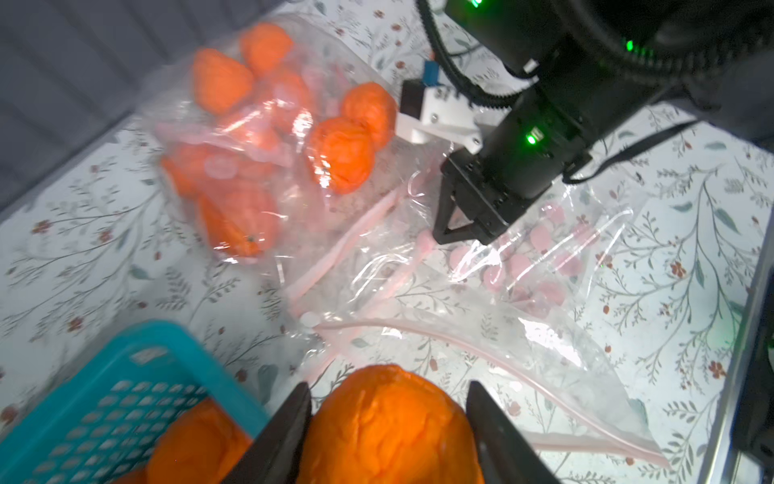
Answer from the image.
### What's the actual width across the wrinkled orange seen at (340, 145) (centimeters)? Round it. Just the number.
7

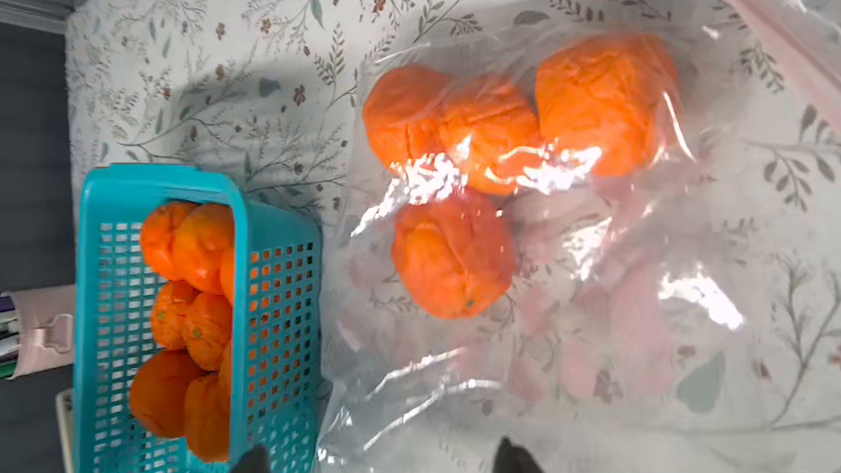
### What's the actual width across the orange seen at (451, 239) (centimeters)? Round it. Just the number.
7

